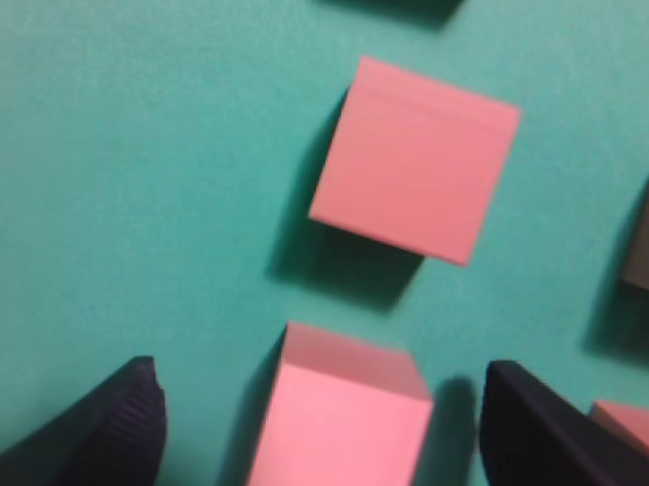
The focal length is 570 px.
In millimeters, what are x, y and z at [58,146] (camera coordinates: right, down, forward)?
(-60, -22, 129)

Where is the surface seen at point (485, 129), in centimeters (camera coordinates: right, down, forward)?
(2.8, -2.0, 9.8)

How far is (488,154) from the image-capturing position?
0.098m

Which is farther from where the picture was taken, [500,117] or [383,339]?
[383,339]

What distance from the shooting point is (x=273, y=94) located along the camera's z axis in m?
0.126

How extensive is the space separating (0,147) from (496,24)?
0.114 meters

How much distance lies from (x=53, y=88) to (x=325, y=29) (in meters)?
0.062

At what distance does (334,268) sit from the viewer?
13.1 cm

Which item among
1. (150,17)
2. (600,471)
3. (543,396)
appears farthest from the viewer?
(150,17)

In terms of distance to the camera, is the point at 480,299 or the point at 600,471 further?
the point at 480,299

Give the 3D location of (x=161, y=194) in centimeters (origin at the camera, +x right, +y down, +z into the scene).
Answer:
(-3.7, -1.1, 13.0)

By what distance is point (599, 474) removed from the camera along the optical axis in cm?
7.7

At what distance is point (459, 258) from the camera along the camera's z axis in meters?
0.101

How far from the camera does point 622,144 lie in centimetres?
12.6

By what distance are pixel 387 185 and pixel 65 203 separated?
77mm

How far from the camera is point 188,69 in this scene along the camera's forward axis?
126 millimetres

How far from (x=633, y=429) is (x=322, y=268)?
0.241ft

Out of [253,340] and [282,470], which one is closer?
[282,470]

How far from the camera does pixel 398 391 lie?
0.350ft

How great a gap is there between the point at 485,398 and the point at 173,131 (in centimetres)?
8.8

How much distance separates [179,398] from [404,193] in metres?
0.076

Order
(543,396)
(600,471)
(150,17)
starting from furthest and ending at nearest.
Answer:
(150,17), (543,396), (600,471)

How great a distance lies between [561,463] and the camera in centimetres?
8.6
